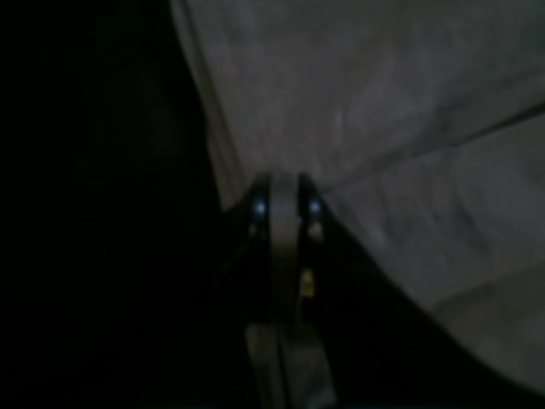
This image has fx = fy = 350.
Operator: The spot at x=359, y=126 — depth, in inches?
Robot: 5
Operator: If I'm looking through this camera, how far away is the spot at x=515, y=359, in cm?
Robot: 13
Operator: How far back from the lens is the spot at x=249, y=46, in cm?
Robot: 12
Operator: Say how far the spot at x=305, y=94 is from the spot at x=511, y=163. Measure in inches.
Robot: 3
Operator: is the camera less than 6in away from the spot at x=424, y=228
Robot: Yes
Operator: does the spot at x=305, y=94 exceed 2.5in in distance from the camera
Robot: Yes
